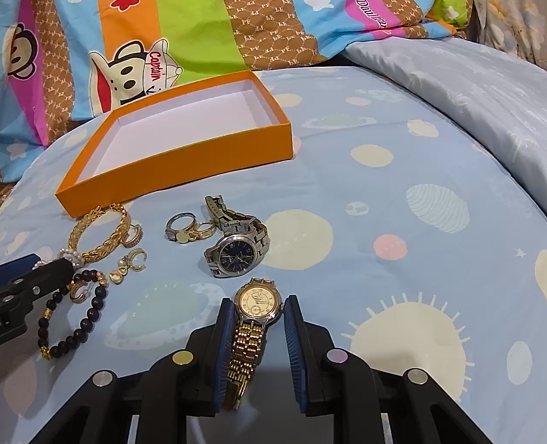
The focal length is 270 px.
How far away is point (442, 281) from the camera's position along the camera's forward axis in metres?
0.121

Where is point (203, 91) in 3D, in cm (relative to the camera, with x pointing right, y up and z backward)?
(-9.5, 18.4, -33.3)

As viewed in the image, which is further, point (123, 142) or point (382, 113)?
point (123, 142)

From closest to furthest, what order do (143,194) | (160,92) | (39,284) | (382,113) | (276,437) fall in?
1. (276,437)
2. (39,284)
3. (143,194)
4. (382,113)
5. (160,92)

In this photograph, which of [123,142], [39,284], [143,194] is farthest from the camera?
[123,142]

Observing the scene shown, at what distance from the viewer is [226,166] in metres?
0.202

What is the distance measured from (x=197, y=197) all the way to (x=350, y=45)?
442 mm

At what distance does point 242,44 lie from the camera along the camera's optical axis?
0.457 meters

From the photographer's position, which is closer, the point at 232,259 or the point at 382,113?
the point at 232,259

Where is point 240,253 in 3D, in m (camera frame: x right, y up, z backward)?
(-0.017, -0.016, -0.138)

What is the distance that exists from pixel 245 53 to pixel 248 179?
396 millimetres

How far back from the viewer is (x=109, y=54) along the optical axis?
0.400 metres

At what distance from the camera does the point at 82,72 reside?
0.417 m

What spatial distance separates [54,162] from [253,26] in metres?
0.454

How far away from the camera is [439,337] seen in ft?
0.334

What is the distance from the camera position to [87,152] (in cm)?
23.7

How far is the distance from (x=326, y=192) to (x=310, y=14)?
0.513m

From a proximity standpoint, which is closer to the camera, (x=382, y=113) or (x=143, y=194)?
(x=143, y=194)

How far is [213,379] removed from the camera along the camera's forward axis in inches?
2.70

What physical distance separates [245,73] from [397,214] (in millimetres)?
289

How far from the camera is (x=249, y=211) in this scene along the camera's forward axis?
6.80 inches

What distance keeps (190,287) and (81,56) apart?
2.031 feet

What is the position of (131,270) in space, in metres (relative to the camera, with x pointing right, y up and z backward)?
(-0.090, -0.030, -0.150)
